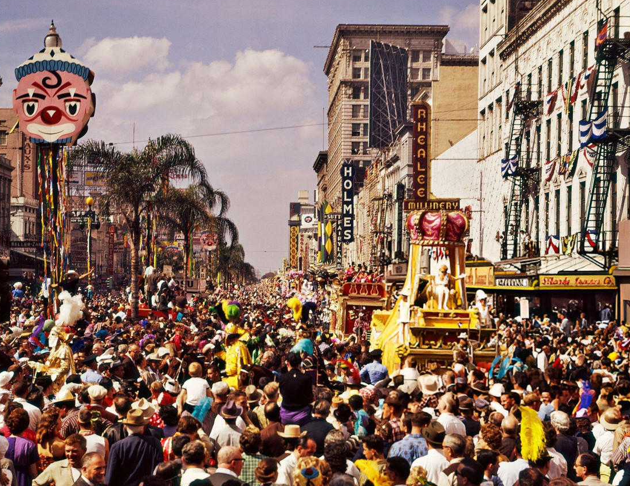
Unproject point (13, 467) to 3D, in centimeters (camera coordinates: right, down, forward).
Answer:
(-254, 189, 779)

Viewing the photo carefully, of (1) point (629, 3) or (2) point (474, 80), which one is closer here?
(1) point (629, 3)

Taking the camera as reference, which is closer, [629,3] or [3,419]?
[3,419]

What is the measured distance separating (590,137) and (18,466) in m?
30.1

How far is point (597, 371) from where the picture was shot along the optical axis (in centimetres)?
1369

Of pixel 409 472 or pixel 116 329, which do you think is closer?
pixel 409 472

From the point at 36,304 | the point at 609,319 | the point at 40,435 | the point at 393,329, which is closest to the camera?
the point at 40,435

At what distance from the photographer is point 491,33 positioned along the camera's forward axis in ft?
179

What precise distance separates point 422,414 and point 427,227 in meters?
14.8

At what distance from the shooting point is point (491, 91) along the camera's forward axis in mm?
53829

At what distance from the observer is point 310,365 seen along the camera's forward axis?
48.5 feet

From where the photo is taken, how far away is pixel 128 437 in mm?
7847

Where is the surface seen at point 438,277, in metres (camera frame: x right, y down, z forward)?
(2.89, 0.81, 21.68)

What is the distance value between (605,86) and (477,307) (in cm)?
1700

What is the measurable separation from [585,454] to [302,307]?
21.0 meters

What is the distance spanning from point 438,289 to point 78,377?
1090cm

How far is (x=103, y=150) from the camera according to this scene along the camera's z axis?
37.7m

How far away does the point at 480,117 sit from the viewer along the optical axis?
2199 inches

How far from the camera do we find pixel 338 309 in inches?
1447

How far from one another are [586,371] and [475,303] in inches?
297

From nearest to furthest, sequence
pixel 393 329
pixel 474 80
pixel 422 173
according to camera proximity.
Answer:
pixel 393 329 → pixel 422 173 → pixel 474 80

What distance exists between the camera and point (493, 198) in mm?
51929

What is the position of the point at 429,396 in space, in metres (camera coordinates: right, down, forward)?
(1.34, 1.81, 10.87)
